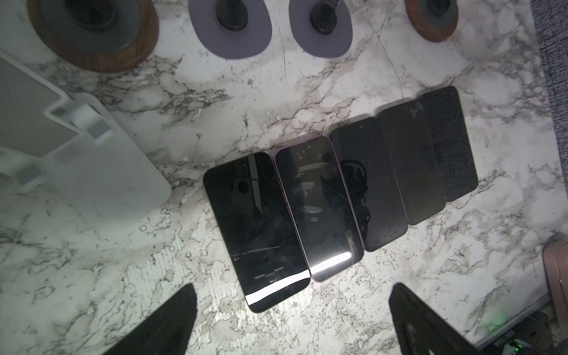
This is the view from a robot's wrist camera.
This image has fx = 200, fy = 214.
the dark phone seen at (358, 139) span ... 14.5 cm
